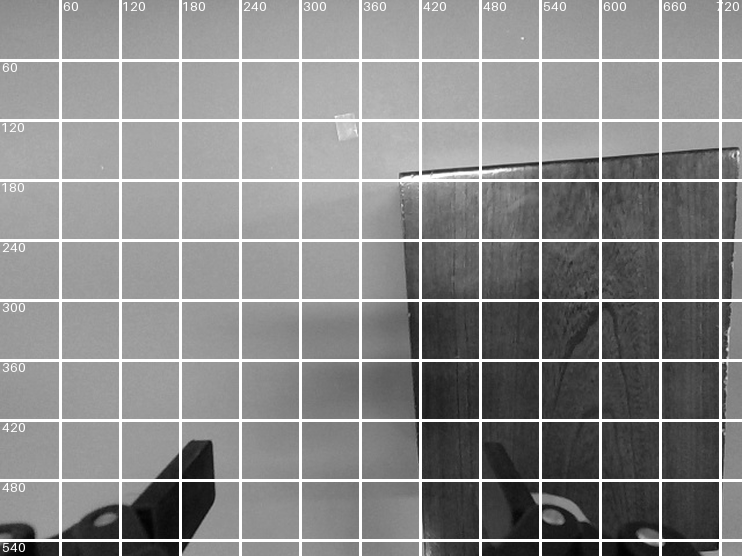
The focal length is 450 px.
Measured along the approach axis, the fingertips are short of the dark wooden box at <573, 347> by 20.2 cm.
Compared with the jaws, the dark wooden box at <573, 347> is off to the right.
